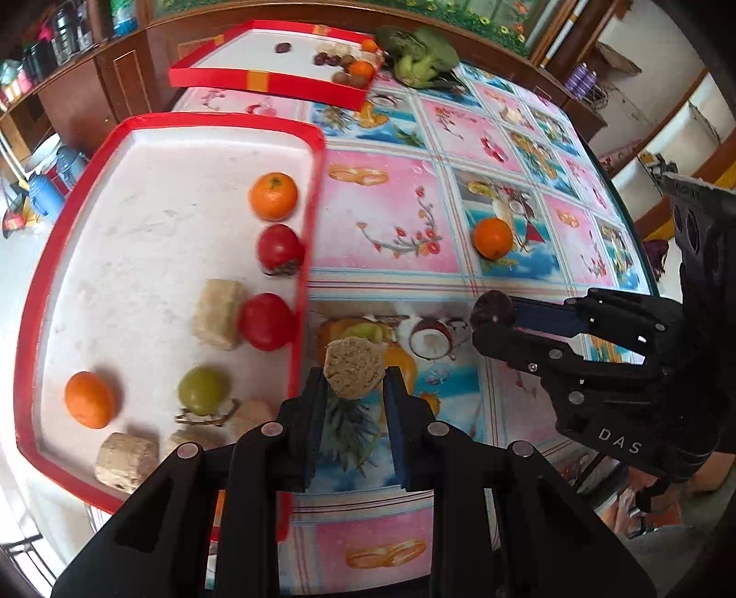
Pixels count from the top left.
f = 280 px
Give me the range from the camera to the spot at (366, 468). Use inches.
about 6.1in
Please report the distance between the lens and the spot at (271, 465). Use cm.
about 6.7cm
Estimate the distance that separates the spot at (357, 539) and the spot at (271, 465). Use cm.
about 12.8cm
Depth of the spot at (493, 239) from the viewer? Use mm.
about 206mm
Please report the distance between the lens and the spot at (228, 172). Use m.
about 0.198m
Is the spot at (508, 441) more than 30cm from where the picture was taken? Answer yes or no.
no
